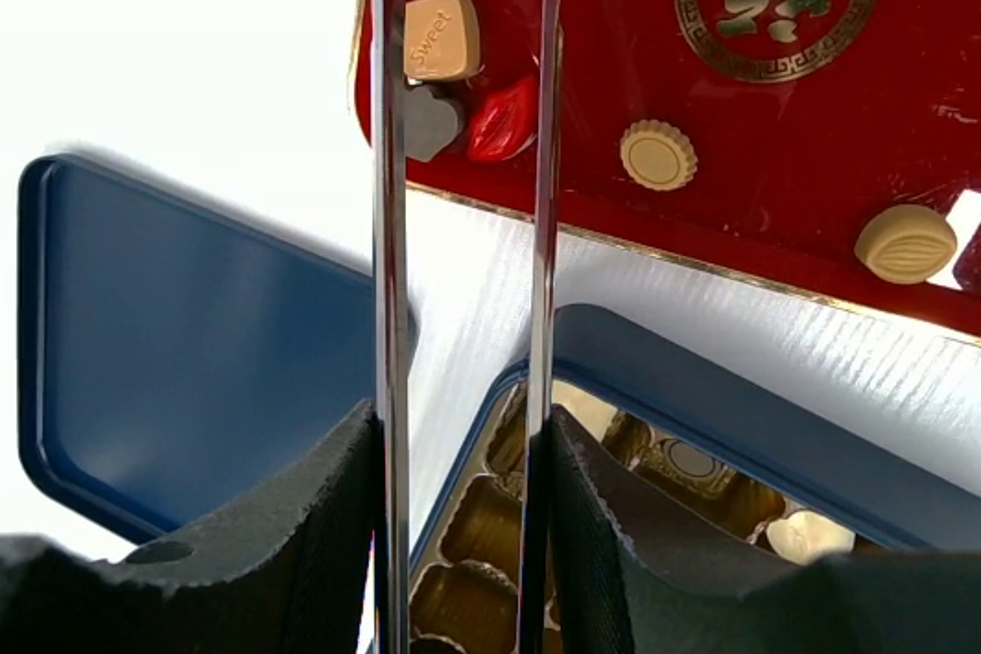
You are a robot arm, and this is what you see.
Query: With the camera held level facing south, which way from centre lies the red tray near x=917, y=94, east or west?
Result: west
Query: Which side of the frame, right or left, is free of the blue lid near x=196, y=347?
Result: right
